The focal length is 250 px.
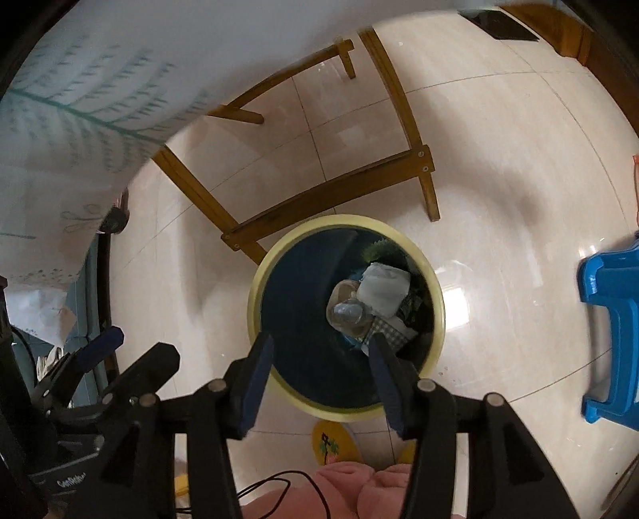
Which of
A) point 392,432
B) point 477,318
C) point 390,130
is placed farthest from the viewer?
point 390,130

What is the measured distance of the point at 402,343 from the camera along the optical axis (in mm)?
392

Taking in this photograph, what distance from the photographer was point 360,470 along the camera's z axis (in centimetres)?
37.6

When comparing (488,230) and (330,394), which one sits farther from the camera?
(488,230)

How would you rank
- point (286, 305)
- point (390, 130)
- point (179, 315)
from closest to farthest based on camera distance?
1. point (286, 305)
2. point (390, 130)
3. point (179, 315)

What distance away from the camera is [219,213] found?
1.402 feet

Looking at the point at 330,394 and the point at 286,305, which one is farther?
the point at 286,305

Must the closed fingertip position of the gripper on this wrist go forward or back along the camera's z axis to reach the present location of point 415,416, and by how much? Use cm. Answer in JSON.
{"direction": "back", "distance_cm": 6.4}

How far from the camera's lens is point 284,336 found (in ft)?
1.16

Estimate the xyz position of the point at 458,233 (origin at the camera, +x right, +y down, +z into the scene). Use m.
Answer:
(0.277, -0.083, 0.432)

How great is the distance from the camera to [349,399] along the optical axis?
0.29 metres

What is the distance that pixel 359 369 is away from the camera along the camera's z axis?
39.9 centimetres

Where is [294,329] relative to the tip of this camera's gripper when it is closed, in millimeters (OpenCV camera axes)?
(-42, 51, 251)

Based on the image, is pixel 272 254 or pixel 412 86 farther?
pixel 412 86

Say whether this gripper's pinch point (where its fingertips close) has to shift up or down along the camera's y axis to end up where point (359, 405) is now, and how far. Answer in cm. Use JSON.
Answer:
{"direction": "down", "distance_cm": 11.9}

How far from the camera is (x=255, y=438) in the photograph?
586 millimetres

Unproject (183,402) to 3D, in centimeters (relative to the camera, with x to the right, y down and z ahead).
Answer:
(-4.9, 4.6, 6.9)

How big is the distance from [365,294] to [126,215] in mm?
1435

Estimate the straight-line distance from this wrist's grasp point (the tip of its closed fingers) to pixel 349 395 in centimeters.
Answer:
21.6

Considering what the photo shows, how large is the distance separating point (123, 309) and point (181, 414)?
1.42 metres

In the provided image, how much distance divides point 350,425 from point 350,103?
83.8 cm

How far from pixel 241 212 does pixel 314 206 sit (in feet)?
1.17

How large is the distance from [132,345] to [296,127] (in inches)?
49.13

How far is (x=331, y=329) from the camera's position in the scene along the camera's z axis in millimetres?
485

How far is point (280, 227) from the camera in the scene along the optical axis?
0.44 metres

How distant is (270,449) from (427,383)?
69.8cm

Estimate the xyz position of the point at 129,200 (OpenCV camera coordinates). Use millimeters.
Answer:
(-1178, -462, 1120)
